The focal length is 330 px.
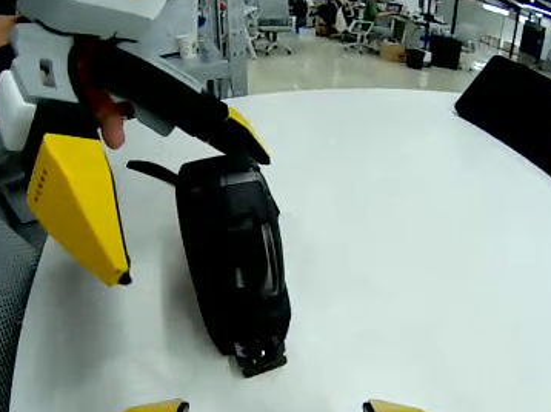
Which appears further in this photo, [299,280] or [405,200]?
[405,200]

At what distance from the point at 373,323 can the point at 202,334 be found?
10.1 cm

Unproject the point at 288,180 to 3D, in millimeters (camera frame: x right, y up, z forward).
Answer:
(12, 23, 300)

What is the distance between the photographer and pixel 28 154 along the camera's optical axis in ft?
0.27

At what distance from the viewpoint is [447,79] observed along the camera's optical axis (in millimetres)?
3247

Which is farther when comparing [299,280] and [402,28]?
[402,28]

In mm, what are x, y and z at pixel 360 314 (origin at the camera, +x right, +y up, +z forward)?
(52, -64, 185)

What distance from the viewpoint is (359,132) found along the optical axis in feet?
1.28

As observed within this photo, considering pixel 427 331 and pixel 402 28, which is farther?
pixel 402 28

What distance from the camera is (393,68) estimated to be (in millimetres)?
3367

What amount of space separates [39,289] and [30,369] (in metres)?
0.07

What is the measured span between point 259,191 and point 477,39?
5689 millimetres

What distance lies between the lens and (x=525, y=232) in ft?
0.81

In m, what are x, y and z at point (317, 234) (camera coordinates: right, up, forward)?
(0.032, -0.021, 0.242)

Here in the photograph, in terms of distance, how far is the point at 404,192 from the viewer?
0.29 m

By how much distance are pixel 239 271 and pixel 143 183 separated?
0.21 meters

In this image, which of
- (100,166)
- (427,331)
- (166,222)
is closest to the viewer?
(100,166)

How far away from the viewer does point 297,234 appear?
243 mm

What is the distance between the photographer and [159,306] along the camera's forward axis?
7.48 inches

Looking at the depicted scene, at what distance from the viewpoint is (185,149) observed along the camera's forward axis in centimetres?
35.9

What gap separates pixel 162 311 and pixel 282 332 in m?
0.08

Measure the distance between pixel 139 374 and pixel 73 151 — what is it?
128 mm

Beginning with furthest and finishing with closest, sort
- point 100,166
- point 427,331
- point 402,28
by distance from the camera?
1. point 402,28
2. point 427,331
3. point 100,166
